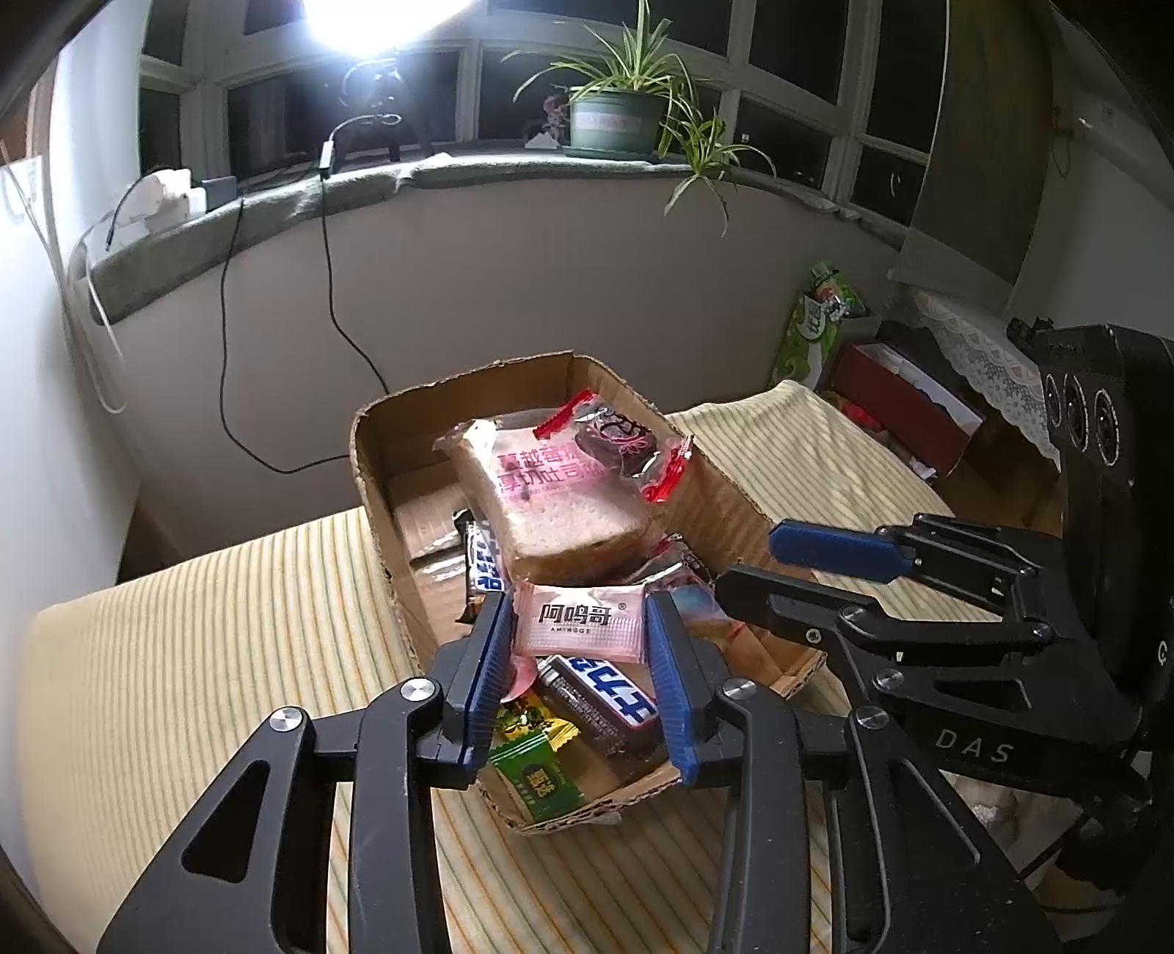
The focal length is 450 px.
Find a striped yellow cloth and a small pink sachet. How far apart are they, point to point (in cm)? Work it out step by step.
Striped yellow cloth: pixel (320, 643), depth: about 21.0 cm
Small pink sachet: pixel (560, 621), depth: about 11.9 cm
Offset in the image plane: about 14.8 cm
Depth offset = 21.0 - 11.9 = 9.1 cm
Distance = sqrt(offset in the image plane^2 + depth offset^2) = sqrt(14.8^2 + 9.1^2) = 17.4 cm
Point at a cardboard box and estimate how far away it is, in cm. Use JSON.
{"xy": [405, 481], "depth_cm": 29.4}
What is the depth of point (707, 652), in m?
0.092
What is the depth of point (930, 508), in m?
0.315
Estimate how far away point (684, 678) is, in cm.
8.2
